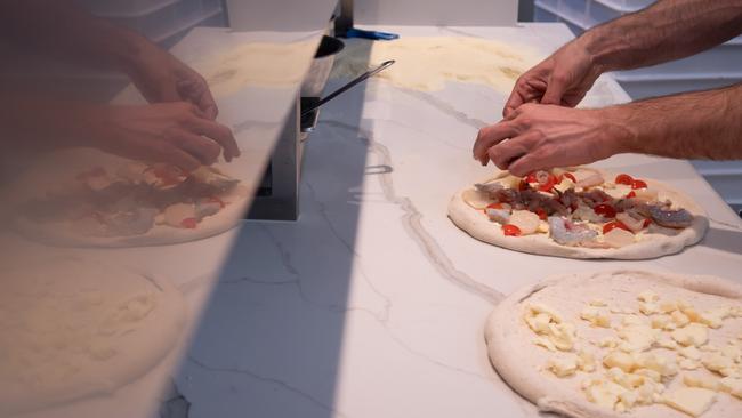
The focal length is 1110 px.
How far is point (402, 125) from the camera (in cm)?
162.3
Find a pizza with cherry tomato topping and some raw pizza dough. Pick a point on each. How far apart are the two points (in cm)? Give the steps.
Pizza with cherry tomato topping: at (579, 215), depth: about 132.7 cm
Raw pizza dough: at (558, 250), depth: about 125.2 cm
Difference across the image: about 5.4 cm
Depth difference = 132.7 - 125.2 = 7.5 cm
Total distance = sqrt(difference across the image^2 + depth difference^2) = sqrt(5.4^2 + 7.5^2) = 9.2 cm
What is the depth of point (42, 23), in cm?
66.2
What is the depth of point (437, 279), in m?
1.205
